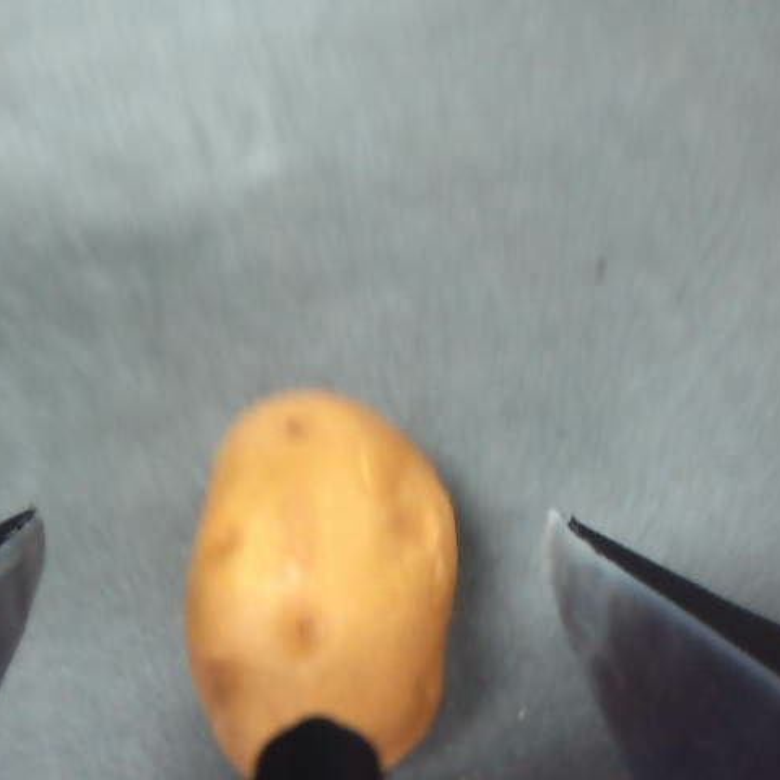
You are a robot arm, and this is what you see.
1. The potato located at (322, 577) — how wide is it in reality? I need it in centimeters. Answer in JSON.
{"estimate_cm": 6.1}
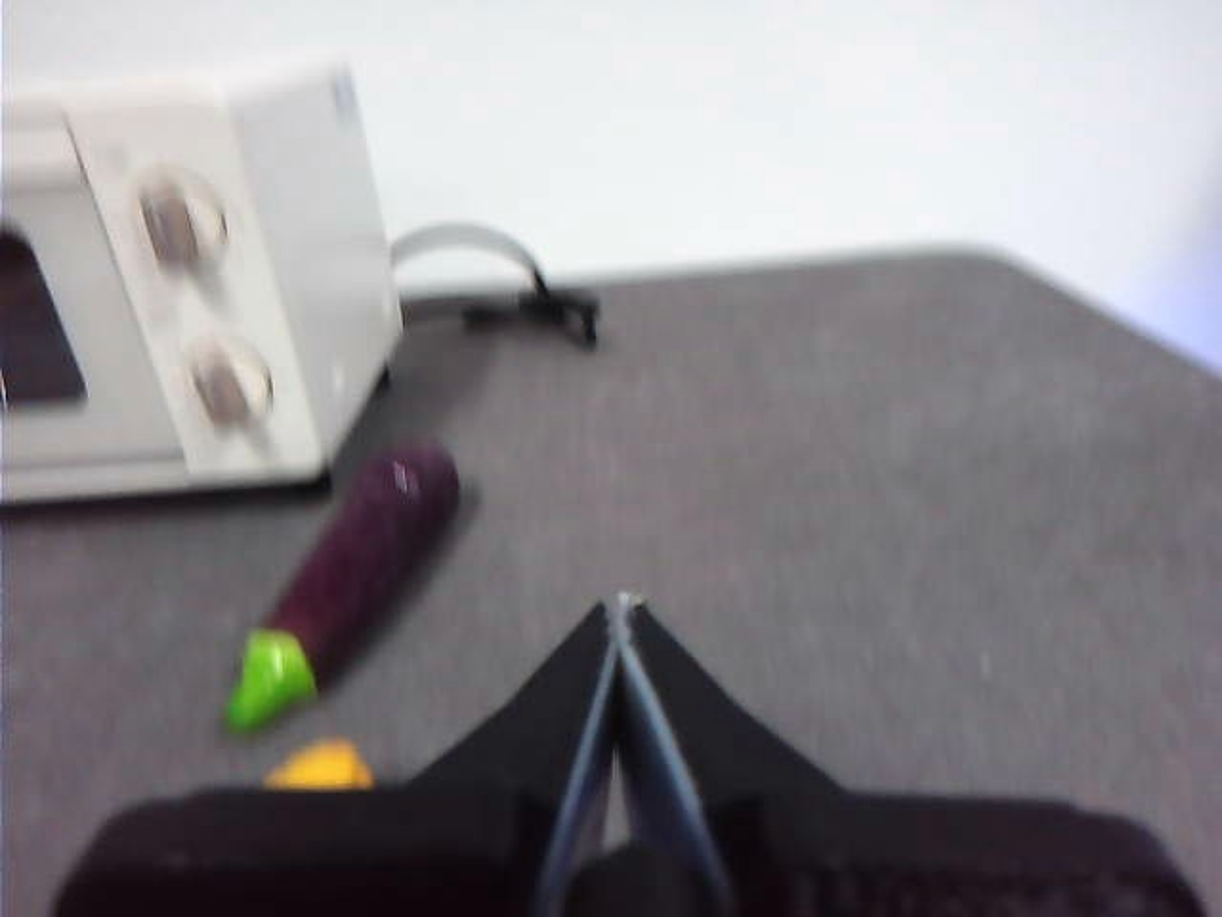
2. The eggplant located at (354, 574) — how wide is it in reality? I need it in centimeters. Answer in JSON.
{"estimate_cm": 3.8}
